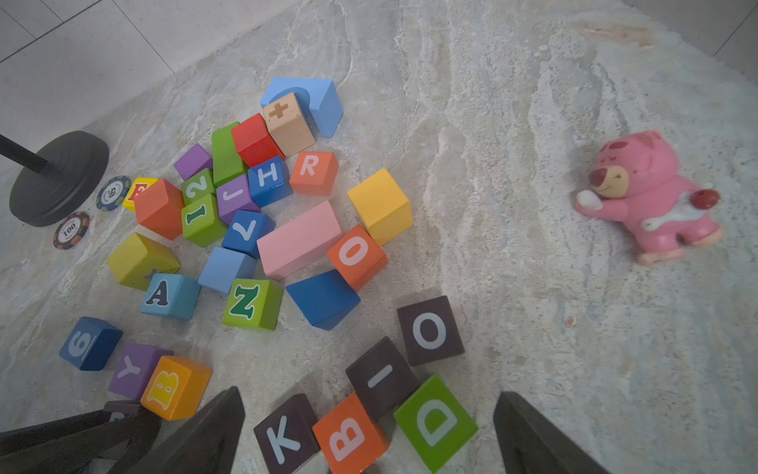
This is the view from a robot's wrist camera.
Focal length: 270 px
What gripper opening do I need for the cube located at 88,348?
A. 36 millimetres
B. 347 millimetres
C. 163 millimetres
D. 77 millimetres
A
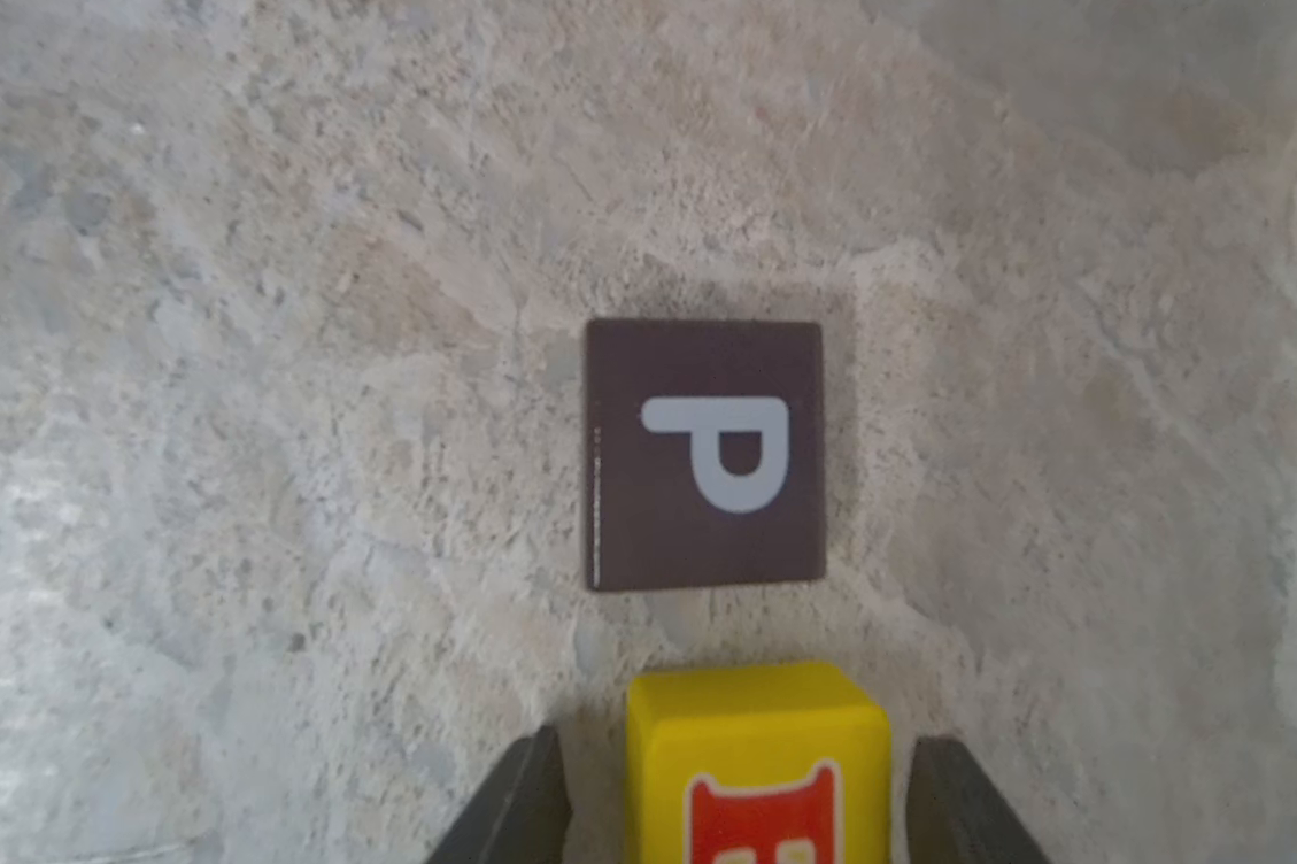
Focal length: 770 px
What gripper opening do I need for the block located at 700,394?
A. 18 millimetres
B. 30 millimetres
B
